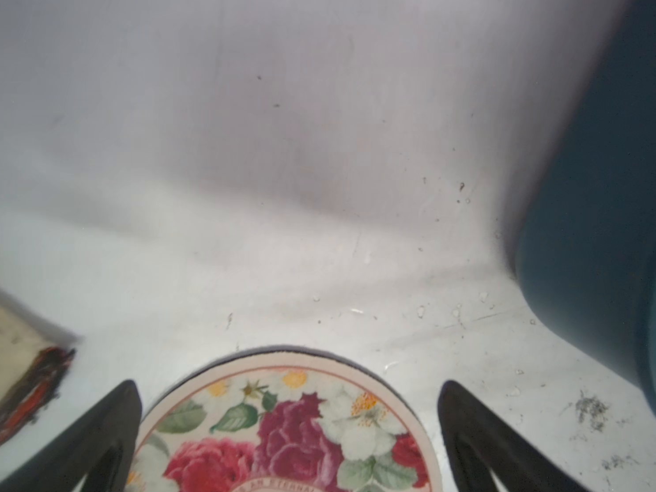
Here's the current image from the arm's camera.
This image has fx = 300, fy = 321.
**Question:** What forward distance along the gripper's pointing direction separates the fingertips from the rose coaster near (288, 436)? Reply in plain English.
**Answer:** The along-axis distance from the fingertips to the rose coaster near (288, 436) works out to 0.029 m.

